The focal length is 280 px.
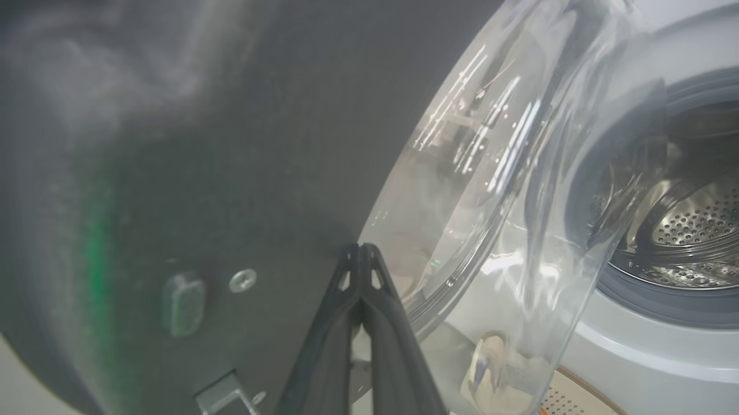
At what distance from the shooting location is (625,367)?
0.41 metres

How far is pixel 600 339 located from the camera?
420 millimetres

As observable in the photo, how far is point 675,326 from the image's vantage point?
1.190 ft

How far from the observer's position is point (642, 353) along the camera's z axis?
0.39 metres

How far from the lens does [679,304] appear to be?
0.36 m

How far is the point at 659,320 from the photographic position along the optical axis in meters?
0.37

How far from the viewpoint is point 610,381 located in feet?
1.40
